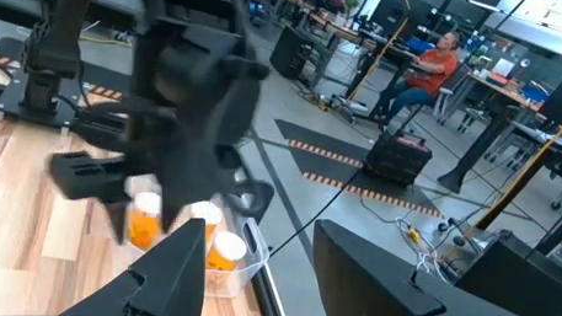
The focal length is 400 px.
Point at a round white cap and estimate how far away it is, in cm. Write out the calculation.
Pixel: (228, 244)
Edges: (217, 233), (242, 257)
Size in pixels = sqrt((242 - 217)**2 + (257 - 233)**2) = 35 px
Physical size ~ 4.7 cm
Depth = focal length * physical size / size in pixels = 400 * 4.7 / 35 = 53.7 cm
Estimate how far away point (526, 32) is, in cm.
500.3
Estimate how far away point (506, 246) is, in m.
1.948
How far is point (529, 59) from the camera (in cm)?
500.6
